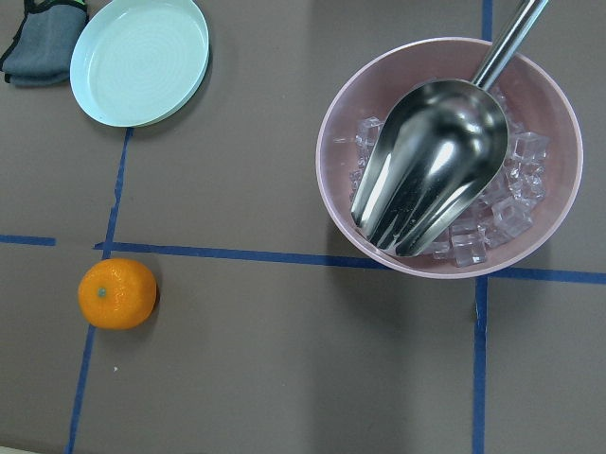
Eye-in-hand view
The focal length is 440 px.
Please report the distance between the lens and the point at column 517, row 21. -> 328 mm.
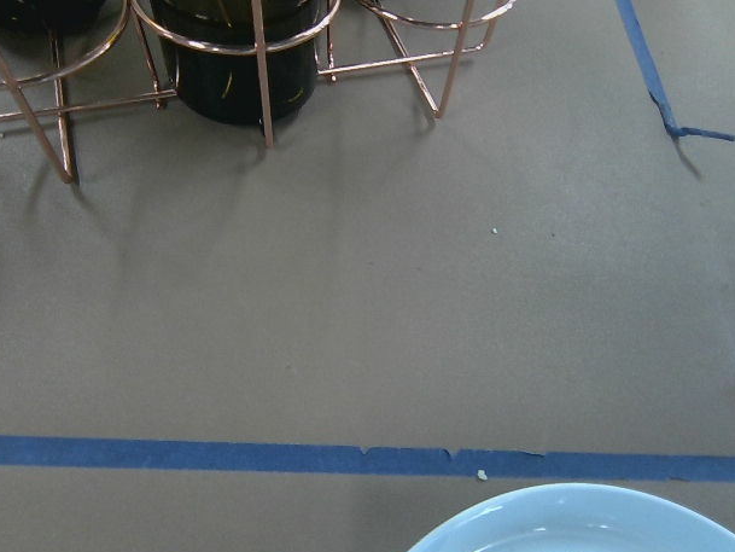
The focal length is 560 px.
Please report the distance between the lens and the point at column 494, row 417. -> 217 mm.
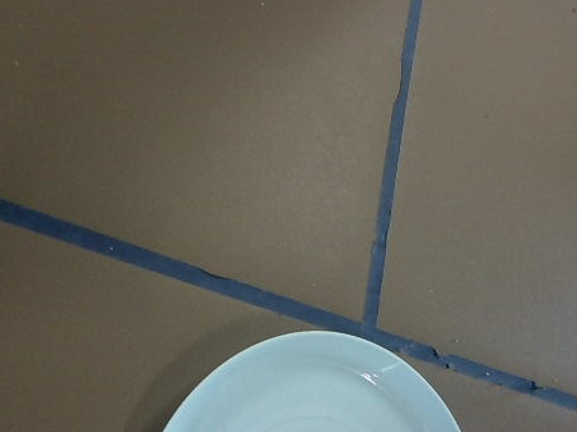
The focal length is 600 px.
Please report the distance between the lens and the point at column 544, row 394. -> 386 mm.
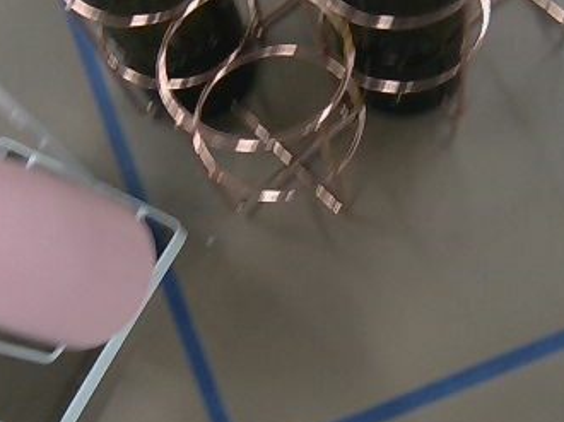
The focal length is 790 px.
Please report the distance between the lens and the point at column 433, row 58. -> 403 mm.
